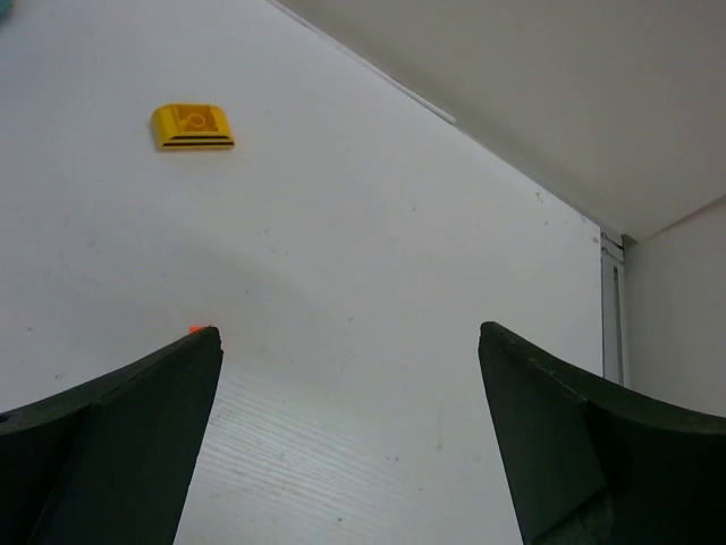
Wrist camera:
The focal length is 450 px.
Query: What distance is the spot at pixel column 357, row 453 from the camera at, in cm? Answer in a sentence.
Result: The spot at pixel column 357, row 453 sits 32.3 cm from the camera.
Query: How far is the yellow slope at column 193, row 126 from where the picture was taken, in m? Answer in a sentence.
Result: The yellow slope at column 193, row 126 lies at roughly 0.366 m from the camera.
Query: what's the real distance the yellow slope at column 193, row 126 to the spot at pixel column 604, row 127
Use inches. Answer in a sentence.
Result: The distance from the yellow slope at column 193, row 126 to the spot at pixel column 604, row 127 is 18.7 in.
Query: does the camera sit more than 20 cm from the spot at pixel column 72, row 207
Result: yes
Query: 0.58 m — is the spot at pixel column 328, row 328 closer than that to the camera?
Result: yes
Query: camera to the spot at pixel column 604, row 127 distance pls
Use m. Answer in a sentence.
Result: The spot at pixel column 604, row 127 lies at roughly 0.548 m from the camera.
